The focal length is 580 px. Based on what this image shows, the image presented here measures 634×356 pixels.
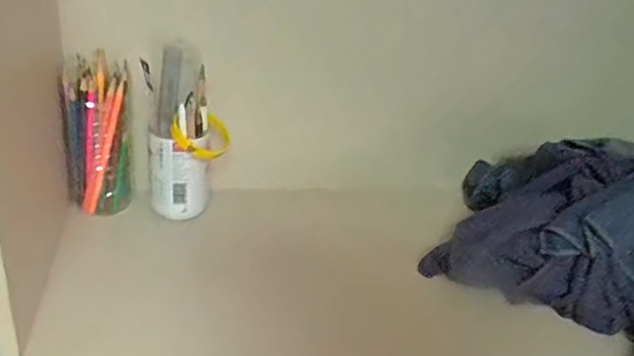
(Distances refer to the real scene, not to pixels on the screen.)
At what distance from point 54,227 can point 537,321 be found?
21.38 inches

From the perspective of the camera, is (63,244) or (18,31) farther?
(63,244)

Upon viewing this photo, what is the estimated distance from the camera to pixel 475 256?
601 millimetres

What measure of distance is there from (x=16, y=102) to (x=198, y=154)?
0.692 ft

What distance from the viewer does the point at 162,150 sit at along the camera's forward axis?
24.36 inches

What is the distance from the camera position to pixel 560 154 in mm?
661

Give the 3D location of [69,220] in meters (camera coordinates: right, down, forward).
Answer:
(-0.290, 0.050, 0.682)

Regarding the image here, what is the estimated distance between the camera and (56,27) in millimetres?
619

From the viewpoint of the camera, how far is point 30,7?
23.67 inches

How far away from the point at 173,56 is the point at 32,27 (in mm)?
148

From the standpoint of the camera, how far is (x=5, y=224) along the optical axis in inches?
25.43

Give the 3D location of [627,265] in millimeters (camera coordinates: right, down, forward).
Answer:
(286, 81, 535)

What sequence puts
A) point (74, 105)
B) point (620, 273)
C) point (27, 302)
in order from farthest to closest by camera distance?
1. point (27, 302)
2. point (74, 105)
3. point (620, 273)

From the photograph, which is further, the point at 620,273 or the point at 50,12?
the point at 50,12

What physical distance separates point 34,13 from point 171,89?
0.516 ft

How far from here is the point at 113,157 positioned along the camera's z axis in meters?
0.645

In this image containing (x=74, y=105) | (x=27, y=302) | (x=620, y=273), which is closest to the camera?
(x=620, y=273)

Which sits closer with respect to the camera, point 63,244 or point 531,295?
point 531,295

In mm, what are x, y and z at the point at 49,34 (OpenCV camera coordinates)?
(-285, -153, 620)

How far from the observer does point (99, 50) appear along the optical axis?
640 mm

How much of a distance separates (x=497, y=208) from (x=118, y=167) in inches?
16.24

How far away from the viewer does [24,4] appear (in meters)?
0.599

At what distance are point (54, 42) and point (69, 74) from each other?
0.053 m
